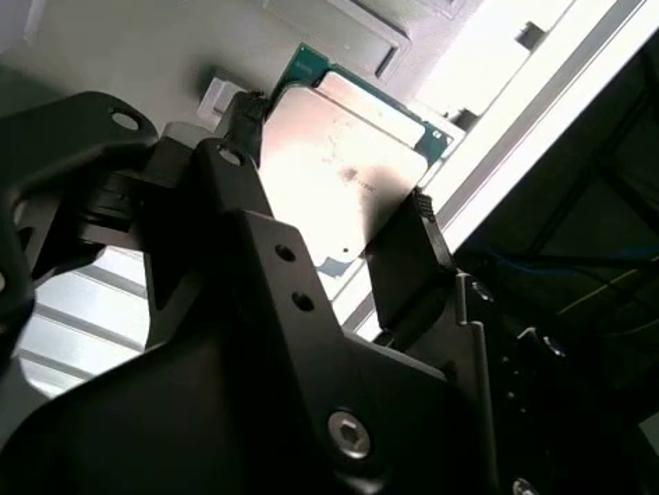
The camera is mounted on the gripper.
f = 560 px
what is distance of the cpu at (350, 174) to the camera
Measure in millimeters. approximately 149 millimeters
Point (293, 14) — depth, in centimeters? approximately 20.1 centimeters
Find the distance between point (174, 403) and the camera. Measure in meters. approximately 0.067 meters
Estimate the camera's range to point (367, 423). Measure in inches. approximately 2.7 inches
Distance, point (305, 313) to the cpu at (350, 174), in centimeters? approximately 7.4 centimeters
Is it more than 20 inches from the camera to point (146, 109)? no
